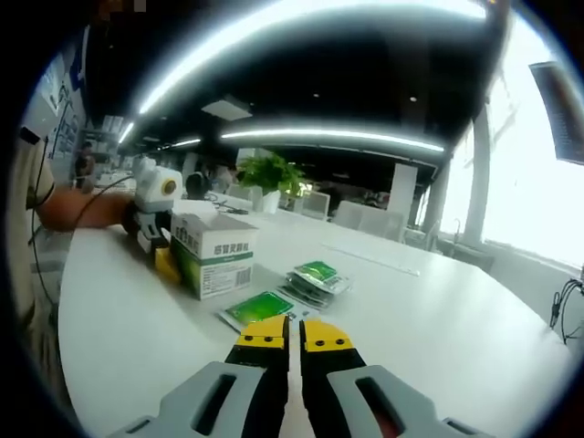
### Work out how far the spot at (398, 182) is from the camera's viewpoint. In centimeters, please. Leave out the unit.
404.2

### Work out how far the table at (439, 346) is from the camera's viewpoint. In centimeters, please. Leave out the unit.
14.6

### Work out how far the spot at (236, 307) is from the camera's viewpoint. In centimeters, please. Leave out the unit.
17.1

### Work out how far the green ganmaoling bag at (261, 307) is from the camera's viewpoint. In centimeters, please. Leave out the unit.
18.1

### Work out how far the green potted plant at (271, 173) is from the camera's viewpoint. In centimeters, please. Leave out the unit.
91.0

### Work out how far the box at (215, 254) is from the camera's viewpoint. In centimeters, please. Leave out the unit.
17.4

